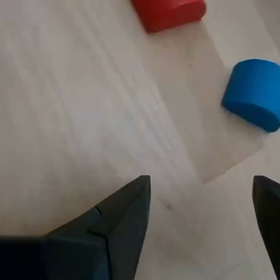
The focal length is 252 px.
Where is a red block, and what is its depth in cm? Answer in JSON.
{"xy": [169, 13], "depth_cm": 13.0}
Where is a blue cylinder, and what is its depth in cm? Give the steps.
Pixel: (256, 93)
Opposite edges: (248, 121), (269, 61)
Apparent span = sqrt((269 - 248)^2 + (121 - 61)^2) = 64 px
Actual span ≈ 3.6 cm
Depth = focal length * actual span / apparent span = 252 * 3.6 / 64 = 14.2 cm
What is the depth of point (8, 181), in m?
0.104
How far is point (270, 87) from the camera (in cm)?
13.7
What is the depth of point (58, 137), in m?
0.114
